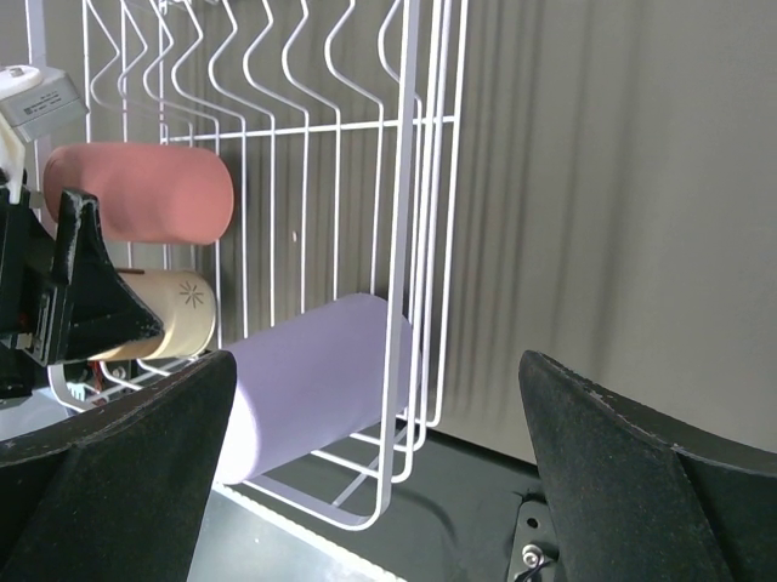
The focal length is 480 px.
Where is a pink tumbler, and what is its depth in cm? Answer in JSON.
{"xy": [140, 194], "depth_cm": 31.4}
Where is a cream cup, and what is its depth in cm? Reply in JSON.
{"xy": [170, 313], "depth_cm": 35.6}
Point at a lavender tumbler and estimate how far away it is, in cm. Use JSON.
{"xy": [317, 382], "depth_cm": 23.3}
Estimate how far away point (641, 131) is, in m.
0.247
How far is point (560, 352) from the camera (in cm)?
28.2
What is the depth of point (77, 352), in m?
0.286
